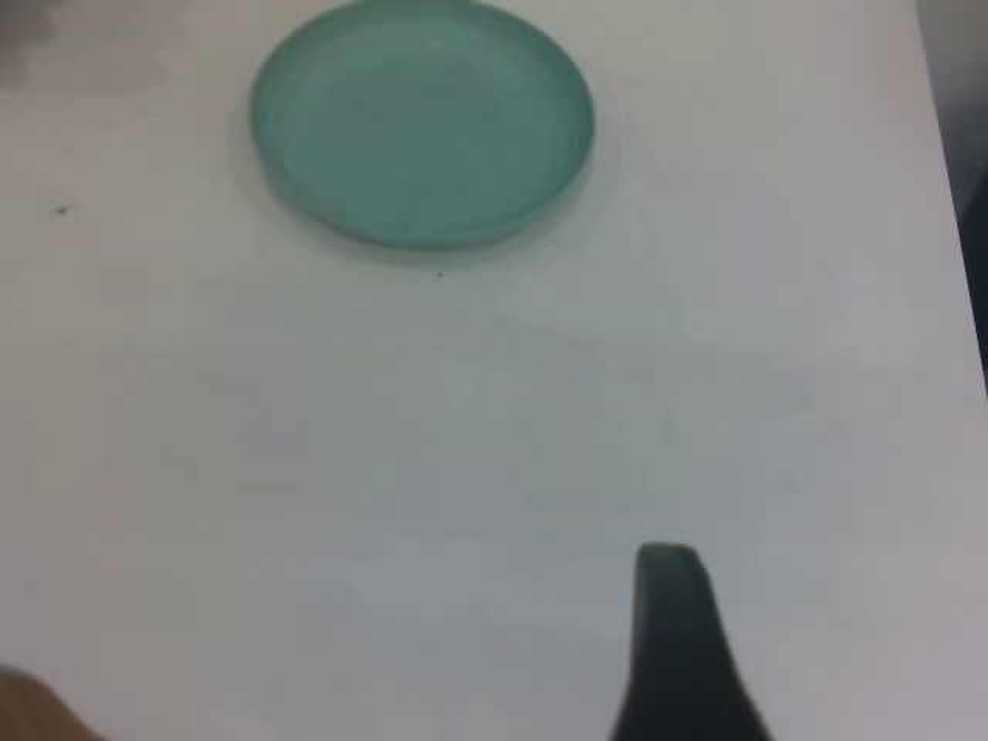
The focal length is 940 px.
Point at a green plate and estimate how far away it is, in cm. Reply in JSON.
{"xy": [423, 124], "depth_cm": 57.4}
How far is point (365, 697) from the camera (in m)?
0.41
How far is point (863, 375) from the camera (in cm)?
51.1
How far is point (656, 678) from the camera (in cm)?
9.3
